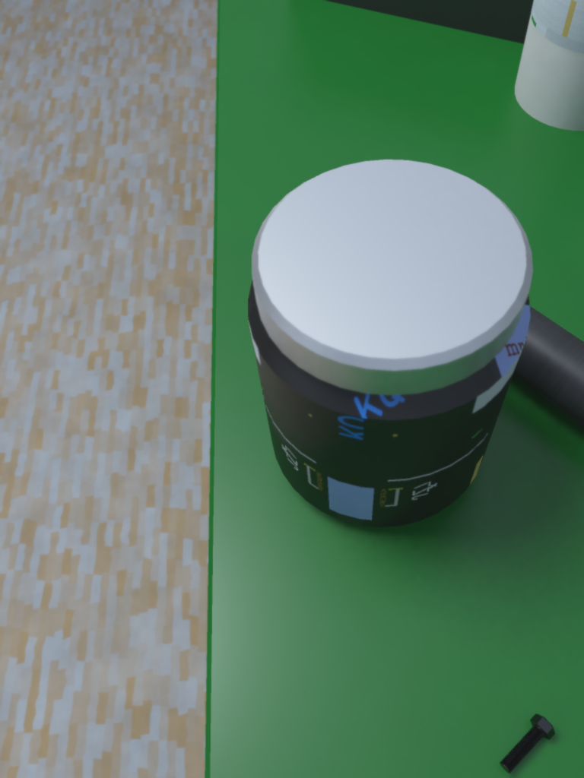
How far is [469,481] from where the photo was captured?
0.243m

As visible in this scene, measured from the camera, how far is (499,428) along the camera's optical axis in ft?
0.874

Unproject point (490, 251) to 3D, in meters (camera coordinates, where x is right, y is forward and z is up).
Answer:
(0.051, 0.181, 0.035)

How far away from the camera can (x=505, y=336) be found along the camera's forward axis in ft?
0.573

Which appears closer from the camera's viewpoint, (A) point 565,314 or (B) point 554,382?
(B) point 554,382

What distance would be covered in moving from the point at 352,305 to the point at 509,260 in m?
0.042

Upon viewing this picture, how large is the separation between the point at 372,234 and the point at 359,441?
0.055 meters

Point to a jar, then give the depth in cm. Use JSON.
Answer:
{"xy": [387, 335], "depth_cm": 17.0}

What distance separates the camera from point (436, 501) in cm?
23.4

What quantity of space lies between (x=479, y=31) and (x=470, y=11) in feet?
0.039

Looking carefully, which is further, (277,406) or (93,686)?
(93,686)

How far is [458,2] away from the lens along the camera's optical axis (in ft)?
1.274

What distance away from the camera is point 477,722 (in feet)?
0.704

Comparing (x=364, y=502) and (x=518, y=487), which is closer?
(x=364, y=502)

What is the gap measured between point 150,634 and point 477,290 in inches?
38.31

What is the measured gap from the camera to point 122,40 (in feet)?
6.026

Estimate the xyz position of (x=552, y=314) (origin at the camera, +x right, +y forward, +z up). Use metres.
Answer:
(0.107, 0.293, 0.031)

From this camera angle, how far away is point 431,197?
0.193 metres
